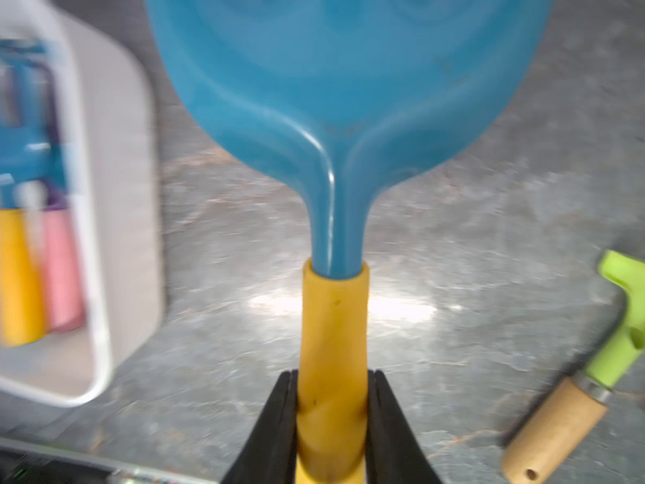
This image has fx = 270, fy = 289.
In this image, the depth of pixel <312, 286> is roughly 7 cm.
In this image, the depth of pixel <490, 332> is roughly 19 cm.
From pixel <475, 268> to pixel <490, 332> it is 5 cm.
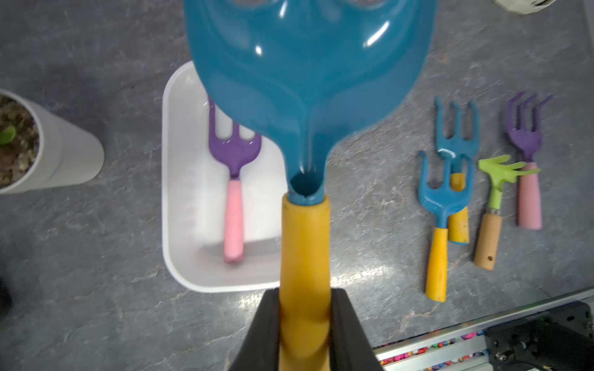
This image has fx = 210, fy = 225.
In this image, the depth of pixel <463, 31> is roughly 35 cm.
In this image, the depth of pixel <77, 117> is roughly 28 cm.
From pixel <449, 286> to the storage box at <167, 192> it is 42 cm.
